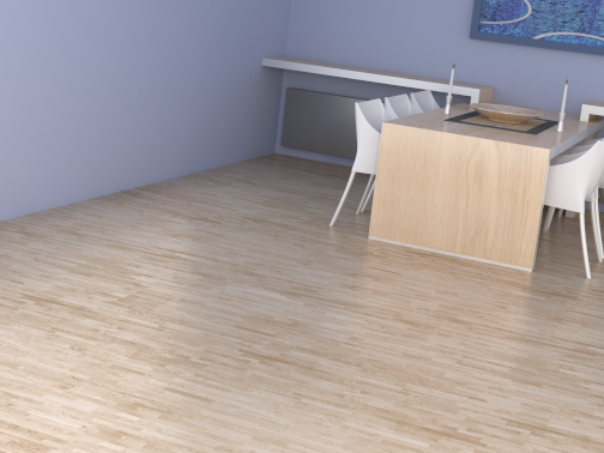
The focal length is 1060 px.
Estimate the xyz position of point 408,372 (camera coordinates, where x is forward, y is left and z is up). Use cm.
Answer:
(432, -43, -58)

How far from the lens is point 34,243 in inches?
218

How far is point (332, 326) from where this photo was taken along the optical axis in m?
4.77

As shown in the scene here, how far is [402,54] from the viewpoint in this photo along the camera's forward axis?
8614mm

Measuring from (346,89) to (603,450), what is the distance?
5.48 m

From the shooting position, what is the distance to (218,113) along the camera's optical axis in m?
8.08

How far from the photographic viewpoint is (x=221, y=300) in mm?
4962

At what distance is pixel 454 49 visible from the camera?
27.7ft

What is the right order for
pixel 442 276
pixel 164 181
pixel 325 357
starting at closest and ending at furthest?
pixel 325 357 < pixel 442 276 < pixel 164 181

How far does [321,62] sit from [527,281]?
349 centimetres

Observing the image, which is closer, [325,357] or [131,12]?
[325,357]

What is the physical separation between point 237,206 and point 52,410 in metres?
3.46

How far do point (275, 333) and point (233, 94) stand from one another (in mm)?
3971

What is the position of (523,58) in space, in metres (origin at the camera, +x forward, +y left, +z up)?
(8.23, -1.73, 1.32)

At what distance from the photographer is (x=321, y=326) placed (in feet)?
15.6

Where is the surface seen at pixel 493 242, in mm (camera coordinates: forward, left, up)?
(6174, -1108, -92)

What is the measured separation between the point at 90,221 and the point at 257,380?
7.93ft

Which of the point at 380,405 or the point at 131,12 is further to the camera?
the point at 131,12

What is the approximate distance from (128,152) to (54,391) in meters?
3.43

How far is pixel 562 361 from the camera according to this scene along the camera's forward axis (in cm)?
465

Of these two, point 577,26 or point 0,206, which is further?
point 577,26

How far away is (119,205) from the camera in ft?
21.7

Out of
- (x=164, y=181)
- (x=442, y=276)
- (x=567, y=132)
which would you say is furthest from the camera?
(x=164, y=181)
